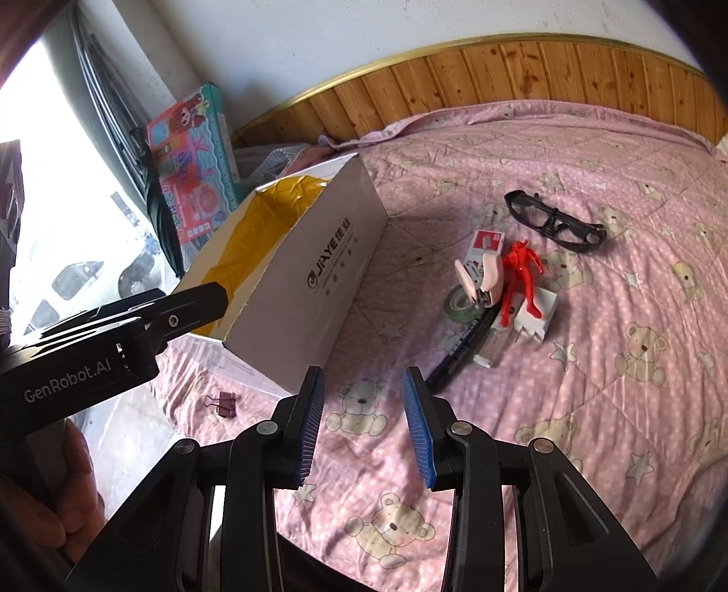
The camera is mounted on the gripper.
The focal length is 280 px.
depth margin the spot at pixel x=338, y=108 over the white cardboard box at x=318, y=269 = 38.0 cm.
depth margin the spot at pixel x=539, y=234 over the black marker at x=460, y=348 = 4.8 cm.
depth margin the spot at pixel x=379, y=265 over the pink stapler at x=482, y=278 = 13.1 cm.
